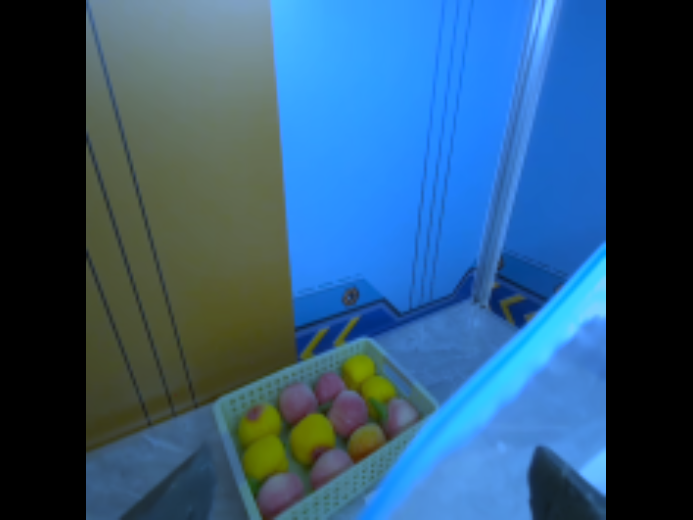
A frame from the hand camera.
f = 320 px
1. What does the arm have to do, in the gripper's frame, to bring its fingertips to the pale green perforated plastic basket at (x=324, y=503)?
2.6 inches to the left, 13.1 inches down and 7.4 inches forward, gripper frame.
